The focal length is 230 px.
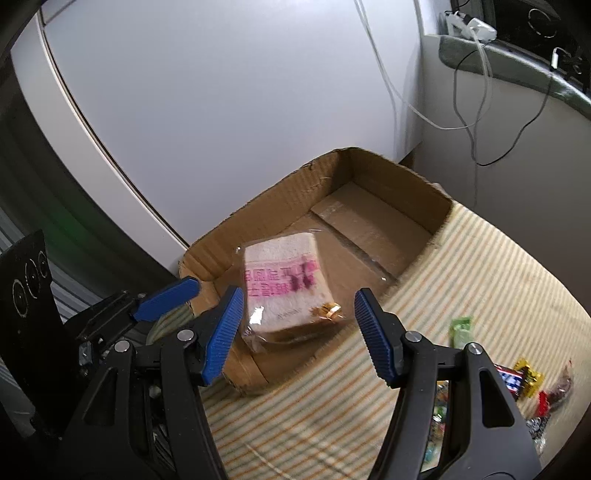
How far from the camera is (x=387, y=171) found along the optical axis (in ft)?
0.816

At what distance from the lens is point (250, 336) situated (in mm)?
177

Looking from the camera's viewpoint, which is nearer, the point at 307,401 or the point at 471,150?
the point at 307,401

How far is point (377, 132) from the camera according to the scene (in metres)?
0.399

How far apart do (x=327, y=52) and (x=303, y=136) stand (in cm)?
13.3

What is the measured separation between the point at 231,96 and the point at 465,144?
1.770 feet

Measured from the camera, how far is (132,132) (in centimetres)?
15.9

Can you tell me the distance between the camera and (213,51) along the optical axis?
0.163 meters

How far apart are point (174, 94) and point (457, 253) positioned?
34.2 cm

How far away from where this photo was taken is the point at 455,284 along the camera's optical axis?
7.56 inches

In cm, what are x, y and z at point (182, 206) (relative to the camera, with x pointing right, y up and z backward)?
(-13.3, 3.2, -23.9)

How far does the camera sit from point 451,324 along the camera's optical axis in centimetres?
17.0

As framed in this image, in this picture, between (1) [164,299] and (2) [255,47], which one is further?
(2) [255,47]

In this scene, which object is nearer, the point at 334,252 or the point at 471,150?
the point at 334,252

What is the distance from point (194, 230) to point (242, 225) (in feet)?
0.216

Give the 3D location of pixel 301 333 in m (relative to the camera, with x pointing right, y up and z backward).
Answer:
(0.004, -0.085, -0.181)

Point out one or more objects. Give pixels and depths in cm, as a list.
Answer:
- cardboard box [402,192]: 24.6 cm
- bread pack [284,286]: 20.2 cm

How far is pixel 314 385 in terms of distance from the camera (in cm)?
17.4
